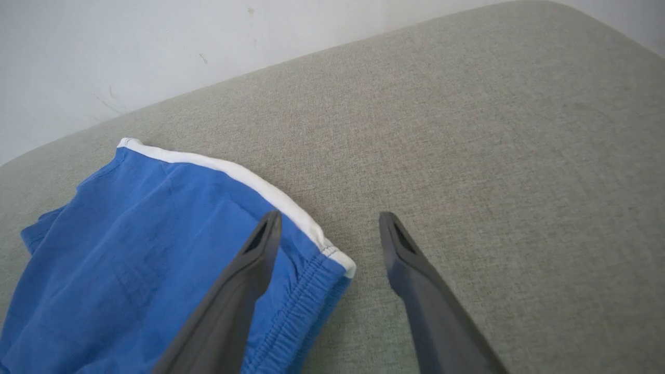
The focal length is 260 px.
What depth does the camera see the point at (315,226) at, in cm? 15.1 cm
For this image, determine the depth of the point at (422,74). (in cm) 25.5 cm
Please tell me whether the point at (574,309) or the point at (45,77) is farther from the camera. The point at (45,77)
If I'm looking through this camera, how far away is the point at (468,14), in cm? 32.0 cm
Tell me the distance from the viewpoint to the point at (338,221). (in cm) 17.6 cm
